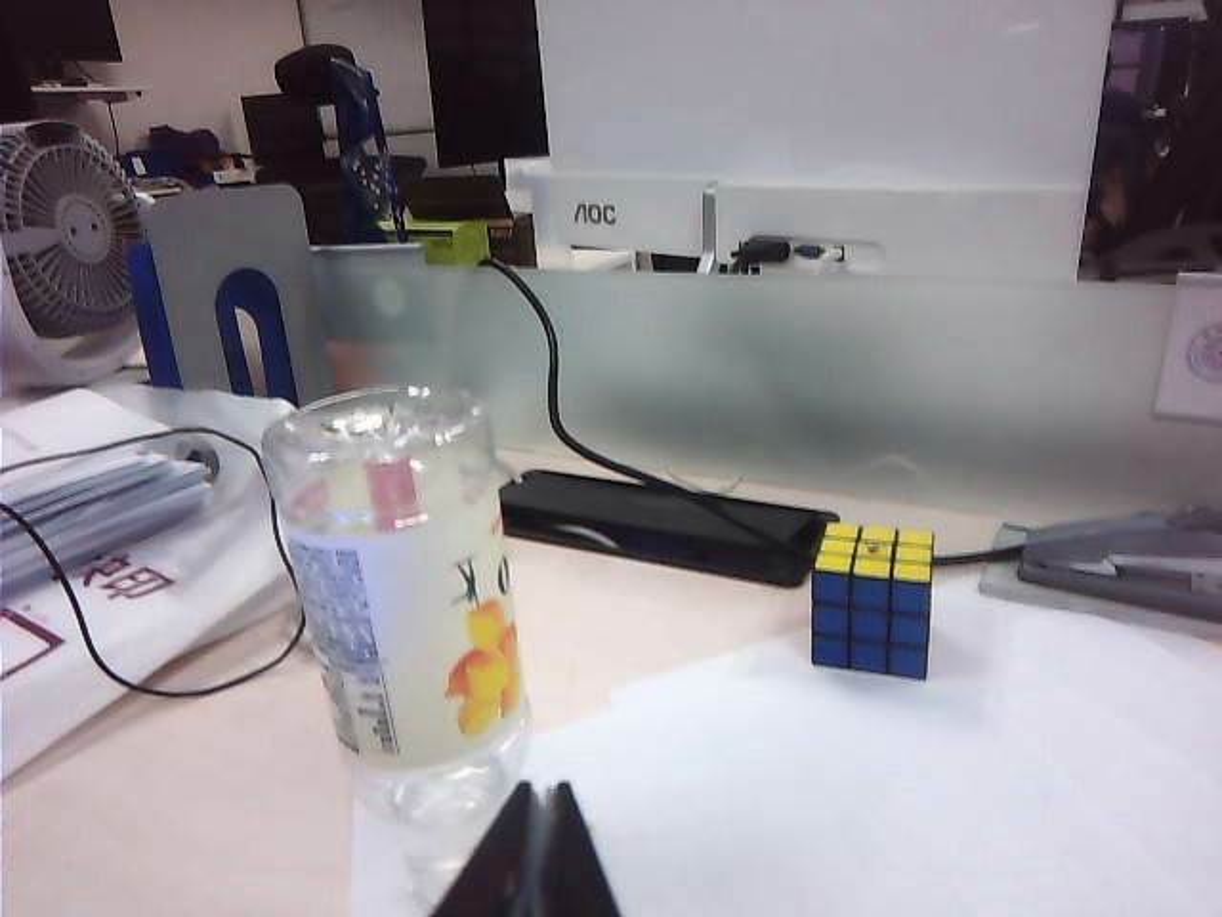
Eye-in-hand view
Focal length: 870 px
What would you say the width of the colourful cube at [871, 583] is?
A. 1 cm B. 2 cm C. 4 cm D. 6 cm
=> D. 6 cm
The bottle or the grey stapler, farther from camera?
A. the bottle B. the grey stapler
=> B. the grey stapler
dist the bottle at [379, 472] to the colourful cube at [871, 583]?
A. 28 cm B. 54 cm C. 14 cm D. 7 cm
=> A. 28 cm
